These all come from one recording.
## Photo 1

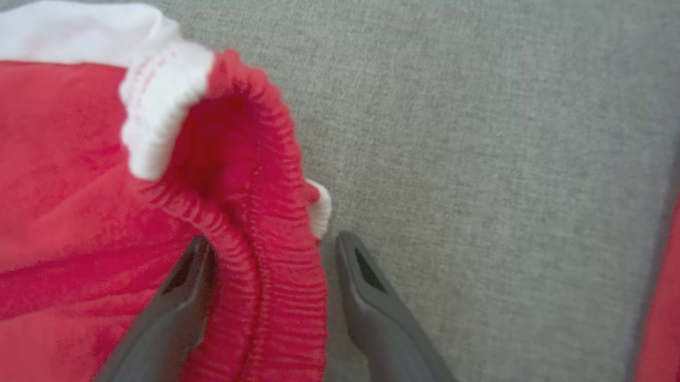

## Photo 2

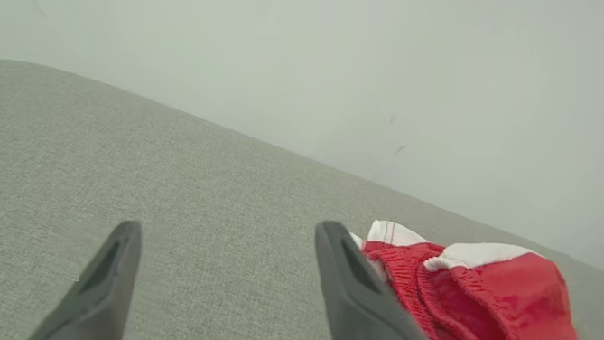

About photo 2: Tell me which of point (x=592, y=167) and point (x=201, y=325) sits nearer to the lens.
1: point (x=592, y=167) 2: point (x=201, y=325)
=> 2: point (x=201, y=325)
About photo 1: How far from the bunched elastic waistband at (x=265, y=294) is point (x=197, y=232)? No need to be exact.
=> 3 cm
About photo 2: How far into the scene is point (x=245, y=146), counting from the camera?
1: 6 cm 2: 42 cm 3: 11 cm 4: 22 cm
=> 2: 42 cm
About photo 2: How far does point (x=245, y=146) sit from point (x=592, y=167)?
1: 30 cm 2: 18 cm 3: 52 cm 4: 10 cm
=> 3: 52 cm
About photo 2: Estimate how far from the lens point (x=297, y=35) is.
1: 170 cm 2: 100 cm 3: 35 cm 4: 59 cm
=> 4: 59 cm
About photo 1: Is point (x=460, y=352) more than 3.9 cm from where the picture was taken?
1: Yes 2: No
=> 1: Yes
